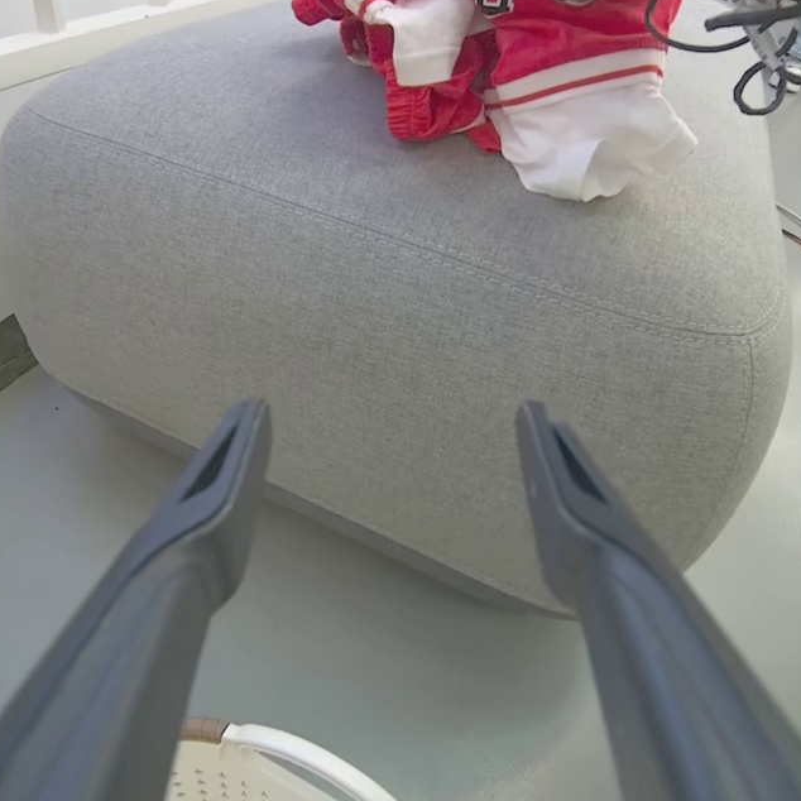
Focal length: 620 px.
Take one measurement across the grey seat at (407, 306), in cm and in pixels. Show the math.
Actual size ~ 50.0 cm
Edges: (2, 262), (787, 349)
Apparent size = sqrt((787 - 2)**2 + (349 - 262)**2) = 790 px
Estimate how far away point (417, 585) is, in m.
0.53
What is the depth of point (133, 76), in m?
0.40
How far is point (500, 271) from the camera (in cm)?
31.7
